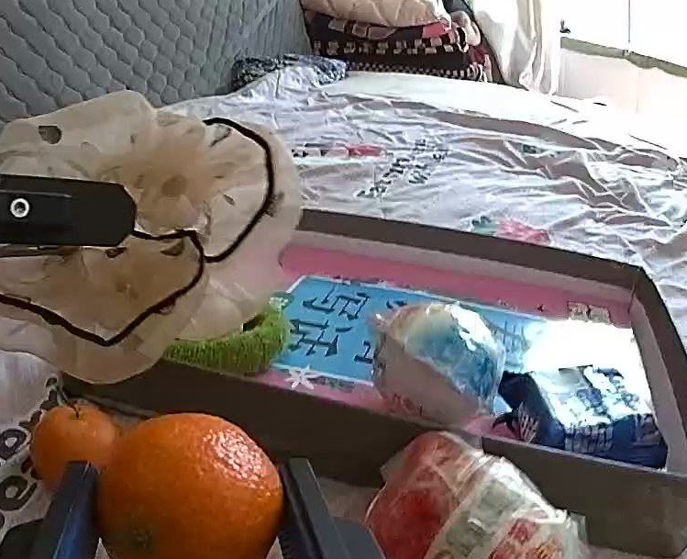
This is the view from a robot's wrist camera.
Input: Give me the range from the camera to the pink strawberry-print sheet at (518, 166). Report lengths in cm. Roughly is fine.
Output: roughly 69 cm
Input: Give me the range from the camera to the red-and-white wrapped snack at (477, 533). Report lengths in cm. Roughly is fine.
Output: roughly 13 cm
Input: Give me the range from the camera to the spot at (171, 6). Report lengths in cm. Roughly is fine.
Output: roughly 115 cm
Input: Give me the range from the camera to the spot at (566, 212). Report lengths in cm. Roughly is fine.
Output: roughly 55 cm
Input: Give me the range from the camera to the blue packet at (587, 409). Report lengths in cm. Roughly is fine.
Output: roughly 21 cm
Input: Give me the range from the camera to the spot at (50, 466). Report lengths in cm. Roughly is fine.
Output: roughly 18 cm
